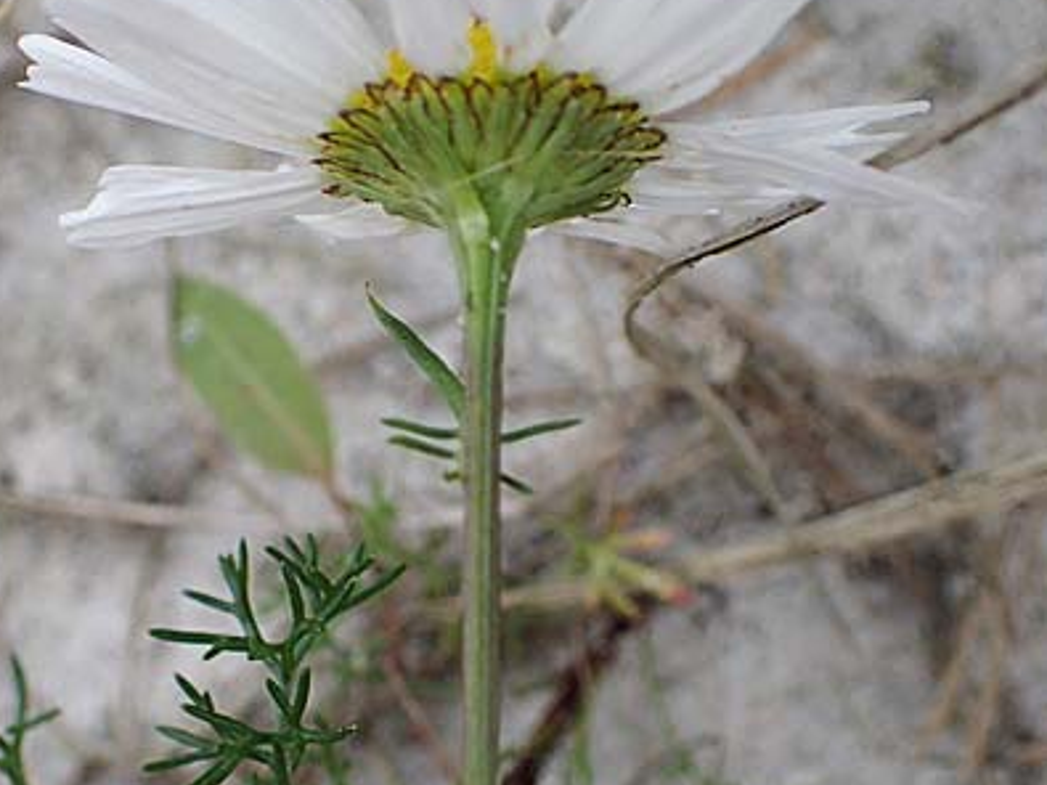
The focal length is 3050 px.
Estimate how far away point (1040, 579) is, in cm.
18.7
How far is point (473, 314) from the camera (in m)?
0.128
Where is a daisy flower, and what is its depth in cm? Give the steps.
Pixel: (451, 62)
Opposite edges: (22, 46), (921, 102)
Size in the image = sqrt((921 - 22)**2 + (102 - 46)**2) = 901 px
Physical size ~ 3.7 cm
Depth = focal length * physical size / size in the image = 3050 * 3.7 / 901 = 12.5 cm
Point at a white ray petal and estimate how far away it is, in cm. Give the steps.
Pixel: (793, 168)
Opposite edges: (671, 147), (963, 205)
Size in the image = sqrt((963 - 671)**2 + (205 - 147)**2) = 298 px
Physical size ~ 1.2 cm
Depth = focal length * physical size / size in the image = 3050 * 1.2 / 298 = 12.3 cm
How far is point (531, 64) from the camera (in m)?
0.127
